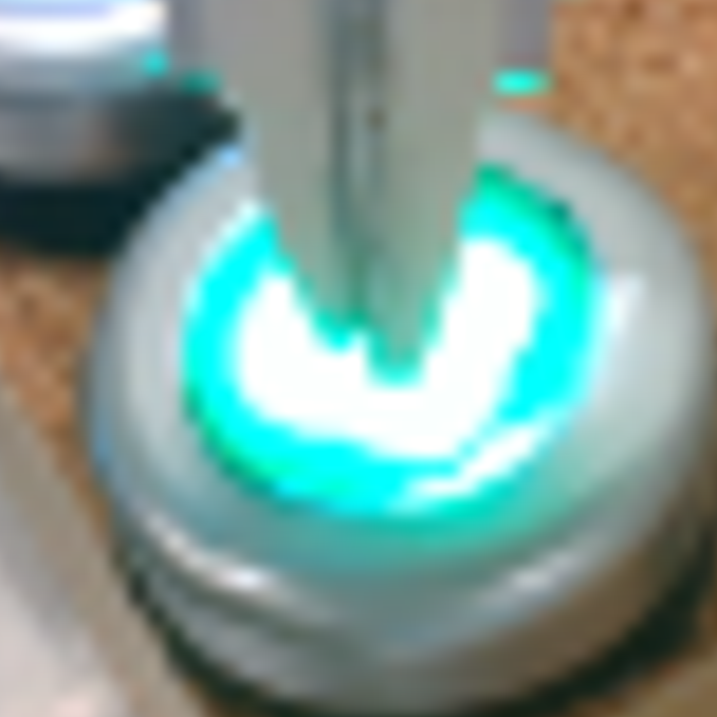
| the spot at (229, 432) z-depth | 19.0cm |
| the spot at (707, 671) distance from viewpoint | 21.7cm |
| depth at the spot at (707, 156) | 25.0cm |
